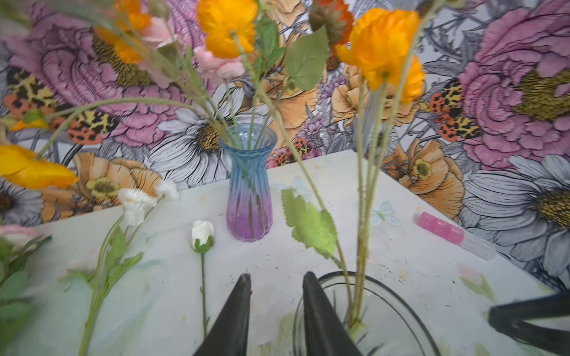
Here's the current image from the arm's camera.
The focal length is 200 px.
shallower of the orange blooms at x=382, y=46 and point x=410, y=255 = orange blooms at x=382, y=46
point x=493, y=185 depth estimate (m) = 0.502
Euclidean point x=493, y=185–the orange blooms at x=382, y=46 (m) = 0.603
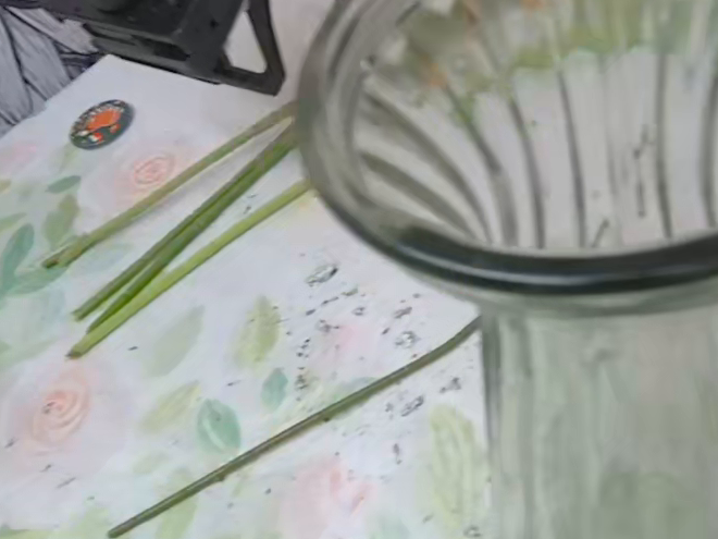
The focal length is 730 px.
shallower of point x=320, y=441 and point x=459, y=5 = point x=459, y=5
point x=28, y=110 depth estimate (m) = 0.699
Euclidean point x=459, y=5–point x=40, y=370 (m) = 0.372
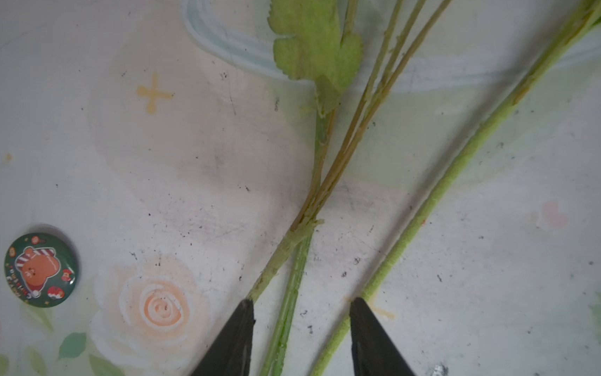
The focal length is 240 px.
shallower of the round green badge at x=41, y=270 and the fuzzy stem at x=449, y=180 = fuzzy stem
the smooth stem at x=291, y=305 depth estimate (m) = 0.156
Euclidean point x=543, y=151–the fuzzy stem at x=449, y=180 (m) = 0.053
